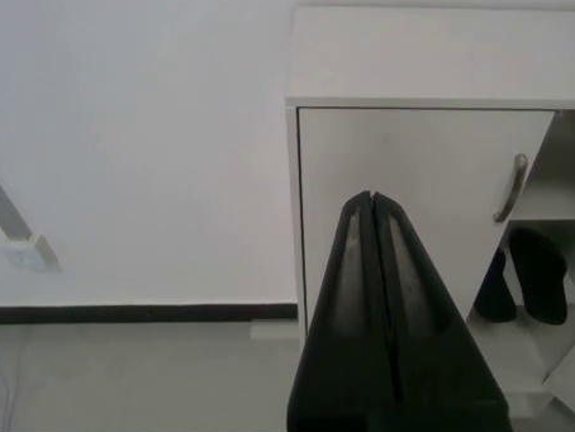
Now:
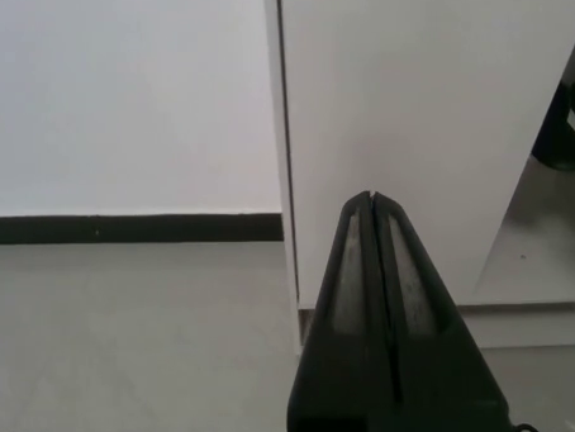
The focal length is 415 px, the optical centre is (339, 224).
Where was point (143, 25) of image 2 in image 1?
[200, 196]
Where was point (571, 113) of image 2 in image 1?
[507, 264]
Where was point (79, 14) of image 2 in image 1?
[154, 190]
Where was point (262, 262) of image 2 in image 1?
[279, 339]
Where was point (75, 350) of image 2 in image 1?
[141, 415]
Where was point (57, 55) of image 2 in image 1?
[135, 211]
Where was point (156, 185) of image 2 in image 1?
[199, 285]
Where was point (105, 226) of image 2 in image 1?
[157, 311]
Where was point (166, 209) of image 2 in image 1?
[205, 300]
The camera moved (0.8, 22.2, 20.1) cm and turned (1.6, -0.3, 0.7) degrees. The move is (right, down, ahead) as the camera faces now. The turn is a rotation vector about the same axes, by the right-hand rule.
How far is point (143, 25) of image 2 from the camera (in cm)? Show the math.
Same point in image 1: (200, 196)
Lens distortion: small
Corrected for the turn = (200, 196) rotated by (-1.6, 0.3, -0.7) degrees = (202, 209)
Shift in y = 209 - 25 = 184 px
Pixels from centre = 209 - 224 = -15 px
Depth = (focal length × move down - pixels from centre × move ahead) / shift = (415 × 22.2 - (-15) × 20.1) / 184 = (9213 - (-301.5)) / 184 = 9514.5 / 184 = 51.7 cm
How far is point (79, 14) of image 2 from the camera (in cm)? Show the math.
Same point in image 1: (154, 190)
Lens distortion: small
Corrected for the turn = (154, 190) rotated by (-1.6, 0.3, -0.7) degrees = (157, 204)
Shift in y = 204 - 14 = 190 px
Pixels from centre = 204 - 224 = -20 px
Depth = (focal length × move down - pixels from centre × move ahead) / shift = (415 × 22.2 - (-20) × 20.1) / 190 = (9213 - (-402)) / 190 = 9615 / 190 = 50.6 cm
